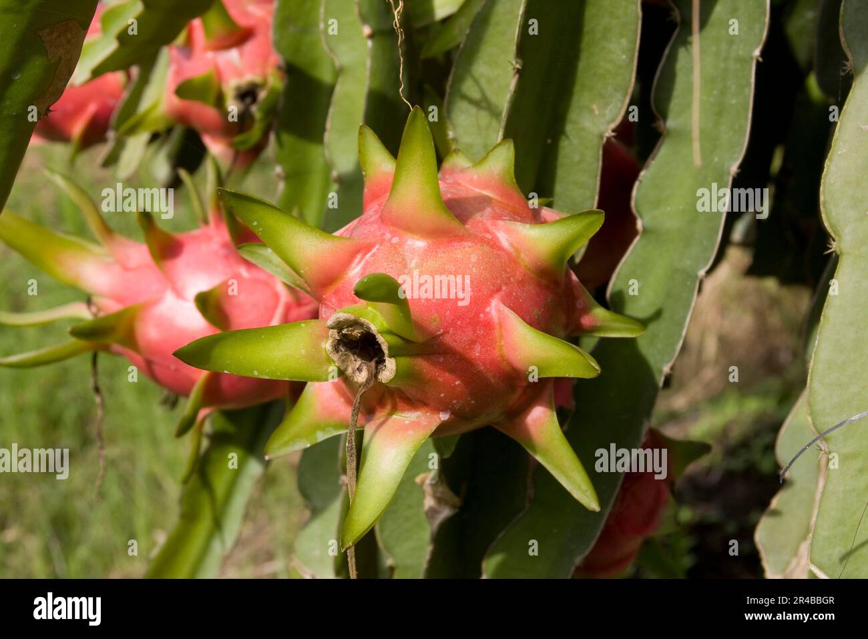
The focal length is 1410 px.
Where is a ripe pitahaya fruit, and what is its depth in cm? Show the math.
Position in the image: (426, 316)
Edge pixels: (179, 358), (575, 278)
Apparent size = √((575 − 179)² + (358 − 278)²) = 404 px
Actual size ≈ 14.5 cm
Depth = focal length × actual size ÷ apparent size = 1410 × 14.5 ÷ 404 = 50.6 cm
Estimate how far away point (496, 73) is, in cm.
62.1
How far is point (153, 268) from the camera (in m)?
0.650
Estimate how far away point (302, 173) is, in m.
0.699
